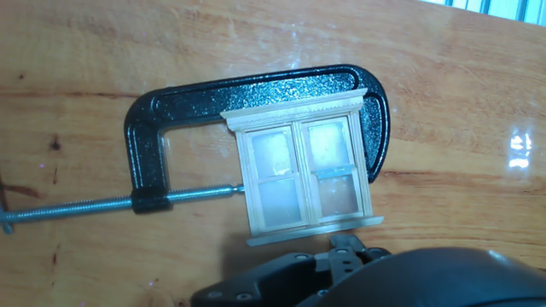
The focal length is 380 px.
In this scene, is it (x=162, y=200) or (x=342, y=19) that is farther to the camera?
(x=342, y=19)

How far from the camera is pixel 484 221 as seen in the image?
1.505 feet

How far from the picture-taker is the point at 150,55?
446 mm

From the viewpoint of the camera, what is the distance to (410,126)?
45.6cm

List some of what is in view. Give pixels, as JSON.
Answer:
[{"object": "window", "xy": [304, 176]}]

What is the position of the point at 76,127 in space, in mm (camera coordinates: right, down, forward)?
(-230, -32, 442)

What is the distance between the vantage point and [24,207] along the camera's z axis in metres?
0.438

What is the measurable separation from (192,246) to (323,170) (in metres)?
0.175

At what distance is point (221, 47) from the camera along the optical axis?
44.9 centimetres

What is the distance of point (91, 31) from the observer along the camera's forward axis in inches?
17.47

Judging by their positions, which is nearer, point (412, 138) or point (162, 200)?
point (162, 200)

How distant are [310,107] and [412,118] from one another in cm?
12.9

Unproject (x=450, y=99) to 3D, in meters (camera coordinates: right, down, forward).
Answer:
(0.204, -0.066, 0.458)

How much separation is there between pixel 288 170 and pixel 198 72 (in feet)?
0.508

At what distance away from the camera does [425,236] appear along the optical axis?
455 millimetres

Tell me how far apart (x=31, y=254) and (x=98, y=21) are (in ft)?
0.903

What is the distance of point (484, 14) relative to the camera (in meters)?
0.461
